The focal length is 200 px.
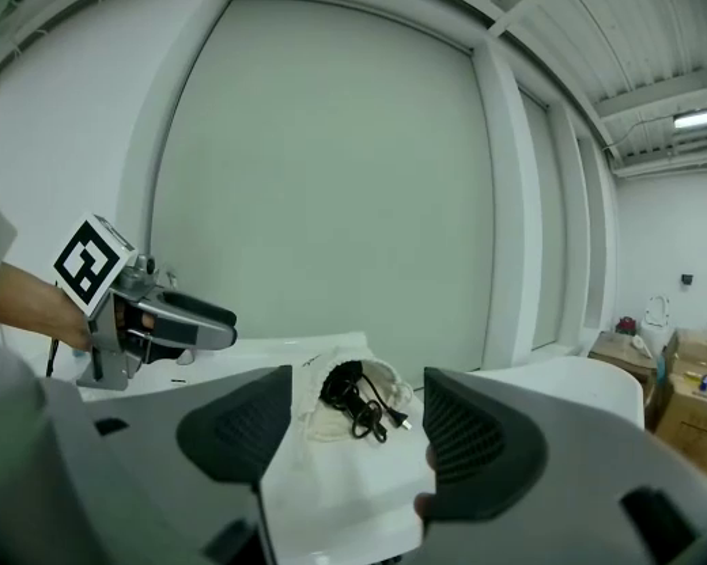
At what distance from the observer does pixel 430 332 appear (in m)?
0.905

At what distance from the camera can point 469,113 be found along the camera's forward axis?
34.60 inches

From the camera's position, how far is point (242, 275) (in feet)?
2.132

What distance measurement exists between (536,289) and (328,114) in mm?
1336

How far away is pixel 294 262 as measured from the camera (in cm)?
69.8

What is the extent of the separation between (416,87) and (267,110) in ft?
2.494

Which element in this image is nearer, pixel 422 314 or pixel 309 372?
pixel 309 372

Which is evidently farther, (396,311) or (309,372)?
(396,311)

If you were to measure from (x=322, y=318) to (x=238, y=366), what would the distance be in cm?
33.4

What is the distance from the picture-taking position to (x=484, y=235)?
96.1cm

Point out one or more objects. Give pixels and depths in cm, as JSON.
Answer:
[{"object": "hair dryer", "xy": [339, 380], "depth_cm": 38.4}]

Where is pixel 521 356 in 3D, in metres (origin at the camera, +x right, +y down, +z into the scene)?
(0.931, 0.426, 0.934)

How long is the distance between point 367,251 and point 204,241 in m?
0.590

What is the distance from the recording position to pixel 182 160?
0.538m

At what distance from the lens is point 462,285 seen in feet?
3.082

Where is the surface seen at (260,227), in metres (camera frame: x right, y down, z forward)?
(-0.320, -0.187, 0.652)

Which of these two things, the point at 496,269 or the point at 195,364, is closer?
the point at 195,364

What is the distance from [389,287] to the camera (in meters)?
0.816
